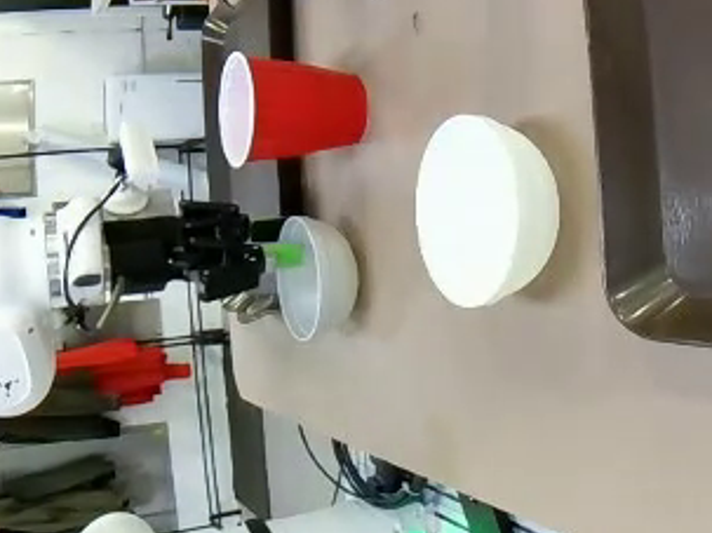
Please report the distance between the lens and the spot at pixel (x=24, y=184). Give it in mm. A rough figure will do. Use a full sentence. The camera depth at the spot at pixel (x=24, y=184) is 3917 mm.
Please give distance of the spot at pixel (x=301, y=196) from the spot at pixel (x=252, y=367). Give it in mm. A rough figure will do. Use a full sentence. In the real scene, the spot at pixel (x=301, y=196) and the spot at pixel (x=252, y=367) are separated by 316 mm, point to point.
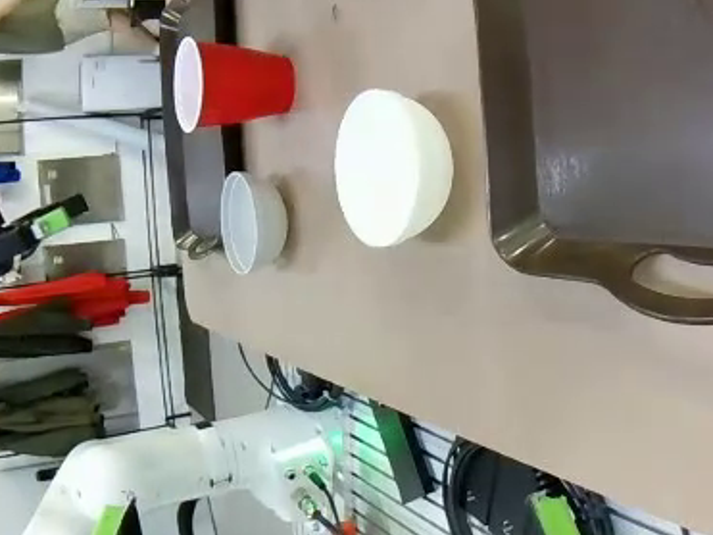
Please report the distance between the lens and the spot at pixel (x=223, y=64). Give it in mm. A rough figure will do. Use a full sentence. The camera depth at the spot at pixel (x=223, y=64) is 652 mm.
Please give distance of the spot at pixel (x=223, y=64) from the spot at pixel (x=435, y=478). Give it in mm. A rough figure will do. Use a full sentence. In the real scene, the spot at pixel (x=223, y=64) and the spot at pixel (x=435, y=478) are separated by 531 mm, point to point.
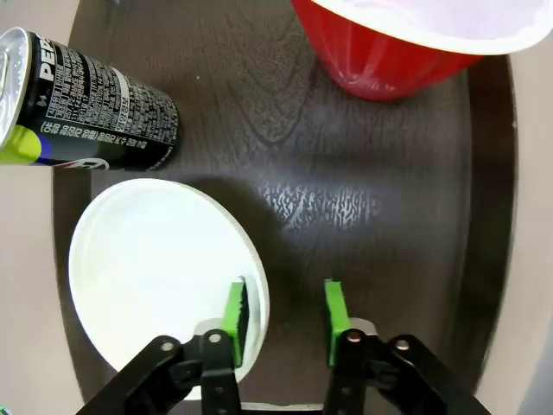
Please report the distance between the lens and the spot at pixel (x=300, y=254). Give it in mm. A rough figure will do. Use a full sentence. The camera depth at the spot at pixel (x=300, y=254) is 175 mm.
Please give distance of the spot at pixel (x=286, y=124) from the spot at pixel (x=219, y=67). Give it in mm. A rough figure will do. Use a full sentence. In the real scene, the spot at pixel (x=286, y=124) and the spot at pixel (x=219, y=67) are separated by 56 mm, point to point.
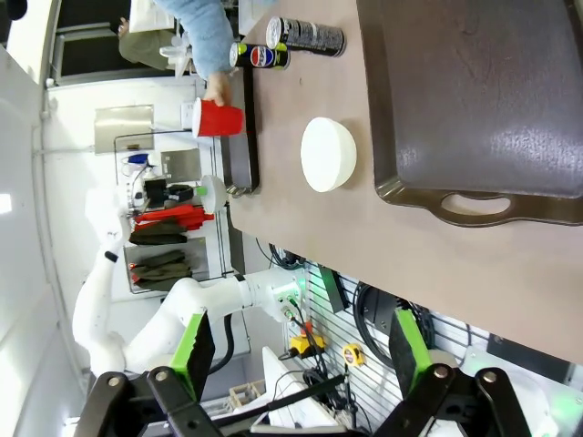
Please report the distance between the lens and the spot at pixel (x=199, y=269). Give it in mm. A rough figure will do. Use a full sentence. The camera depth at the spot at pixel (x=199, y=269) is 4640 mm.
Please give distance of the spot at pixel (x=528, y=393) from the spot at pixel (x=290, y=213). Give it in mm. A rough figure will do. Use a full sentence. In the real scene, the spot at pixel (x=528, y=393) and the spot at pixel (x=290, y=213) are separated by 586 mm, point to point.
